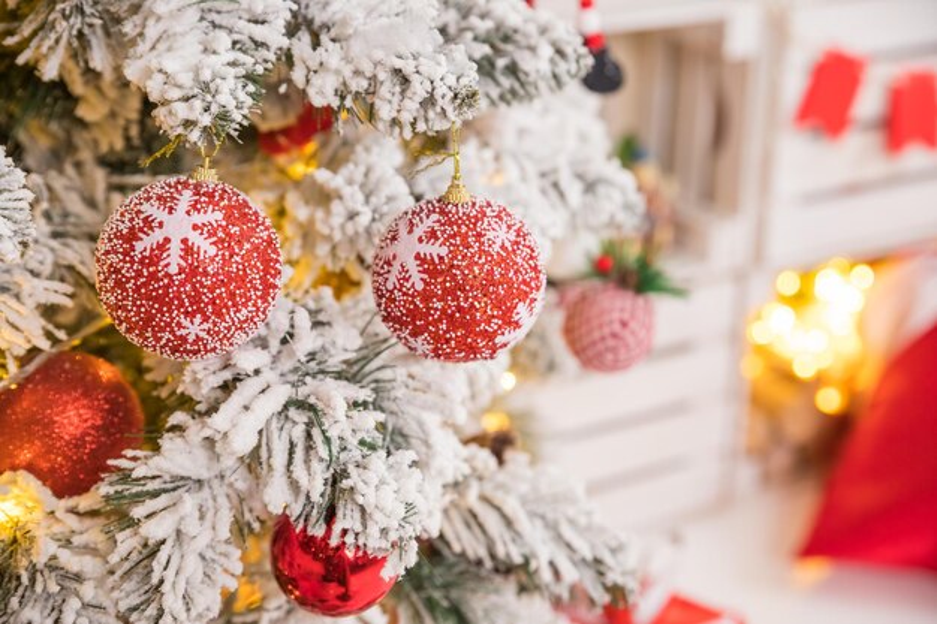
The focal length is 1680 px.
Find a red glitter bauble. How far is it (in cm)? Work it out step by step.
Location: (187, 268)
Opposite edges: (98, 264), (280, 273)
Span in the image = sqrt((280 - 98)**2 + (273 - 264)**2) = 182 px
Physical span ~ 8.0 cm
Depth = focal length * physical span / span in the image = 1680 * 8.0 / 182 = 73.8 cm
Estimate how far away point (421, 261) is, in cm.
75.2
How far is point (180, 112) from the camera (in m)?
0.716
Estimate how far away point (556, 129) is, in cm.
95.0
